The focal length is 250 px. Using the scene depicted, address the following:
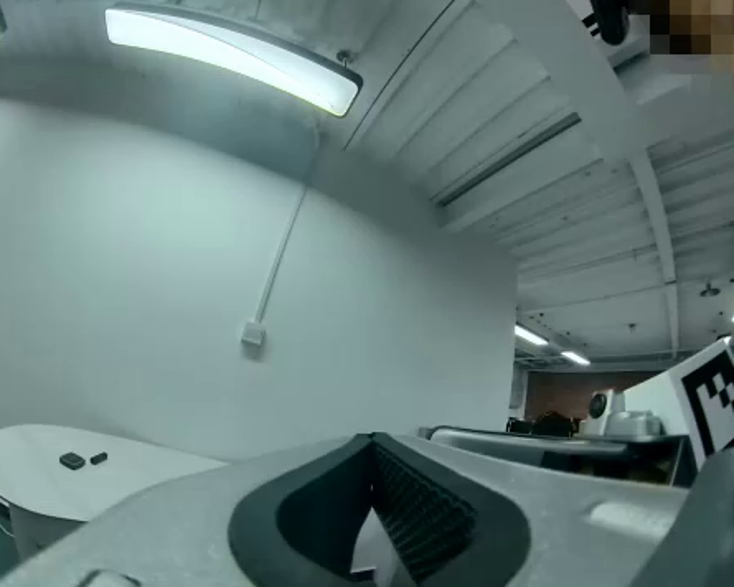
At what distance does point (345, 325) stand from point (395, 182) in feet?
3.541

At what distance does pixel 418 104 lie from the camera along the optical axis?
1172 mm

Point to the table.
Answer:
(17, 472)

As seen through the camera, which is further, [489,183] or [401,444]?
[489,183]

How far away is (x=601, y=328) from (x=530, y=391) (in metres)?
2.546

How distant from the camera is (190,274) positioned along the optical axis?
0.988m

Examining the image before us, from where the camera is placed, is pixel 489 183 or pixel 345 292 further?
pixel 489 183

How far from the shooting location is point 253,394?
1002mm

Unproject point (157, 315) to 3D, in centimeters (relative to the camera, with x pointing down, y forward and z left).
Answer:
(8.0, 88.7, 89.3)

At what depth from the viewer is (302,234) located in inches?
50.42

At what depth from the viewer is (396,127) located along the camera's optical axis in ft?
4.395

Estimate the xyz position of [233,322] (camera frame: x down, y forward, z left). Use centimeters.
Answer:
(12.2, 103.7, 59.7)

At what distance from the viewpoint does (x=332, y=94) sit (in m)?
0.866

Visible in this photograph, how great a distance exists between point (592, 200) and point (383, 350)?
5.977 ft

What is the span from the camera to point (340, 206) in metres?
1.429

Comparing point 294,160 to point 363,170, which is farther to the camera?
point 363,170

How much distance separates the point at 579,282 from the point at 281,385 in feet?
10.386

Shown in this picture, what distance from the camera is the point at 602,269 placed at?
1.994 meters
